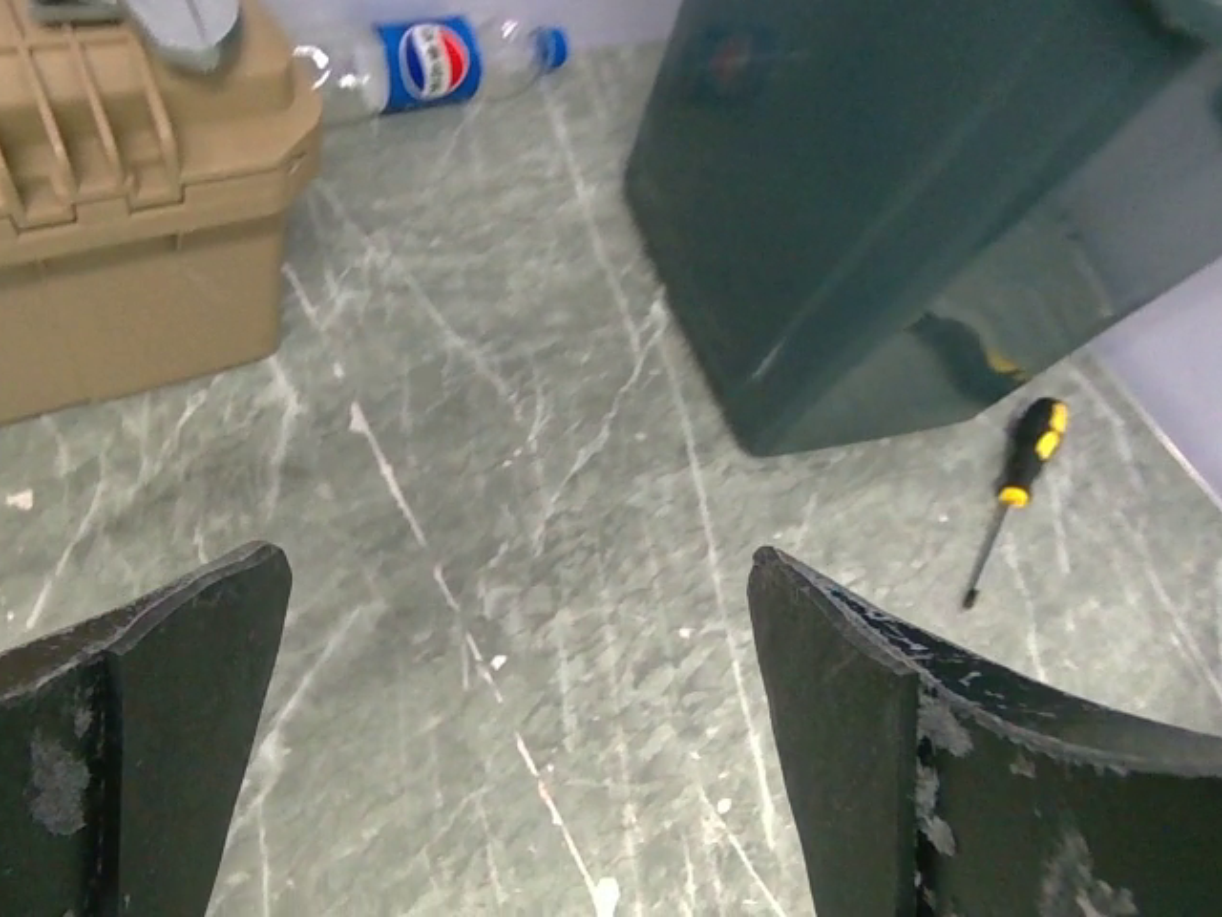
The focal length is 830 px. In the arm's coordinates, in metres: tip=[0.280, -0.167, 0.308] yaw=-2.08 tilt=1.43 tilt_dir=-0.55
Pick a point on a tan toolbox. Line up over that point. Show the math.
Tan toolbox: at (20, 191)
Spot straight below the gripper: (376, 803)
Offset right in the image: about -0.160 m
Offset up in the image: about 0.167 m
Image right, in the arm's axes = (cos(yaw), sin(yaw)) = (cos(-2.08), sin(-2.08)) = (-0.487, -0.873)
Image up, in the arm's axes = (-sin(yaw), cos(yaw)) = (0.873, -0.487)
Move = offset right * image right + offset up * image up = -0.160 * (-0.487, -0.873) + 0.167 * (0.873, -0.487) = (0.224, 0.058) m
Goal = tip + move = (0.280, -0.167) + (0.224, 0.058) = (0.504, -0.109) m
Length of the move = sqrt(0.224^2 + 0.058^2) = 0.231 m
Lined up to begin with (within 0.02 m)? 0.231 >= 0.02, so no
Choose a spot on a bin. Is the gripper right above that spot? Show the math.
Bin: at (936, 176)
Spot straight below the gripper: (376, 803)
Offset right in the image: about 0.190 m
Offset up in the image: about 0.223 m
Image right, in the arm's axes = (cos(yaw), sin(yaw)) = (cos(-2.08), sin(-2.08)) = (-0.487, -0.873)
Image up, in the arm's axes = (-sin(yaw), cos(yaw)) = (0.873, -0.487)
Move = offset right * image right + offset up * image up = 0.190 * (-0.487, -0.873) + 0.223 * (0.873, -0.487) = (0.102, -0.274) m
Goal = tip + move = (0.280, -0.167) + (0.102, -0.274) = (0.382, -0.441) m
Length of the move = sqrt(0.102^2 + (-0.274)^2) = 0.292 m
Lined up (within 0.02 m)? 0.292 >= 0.02, so no
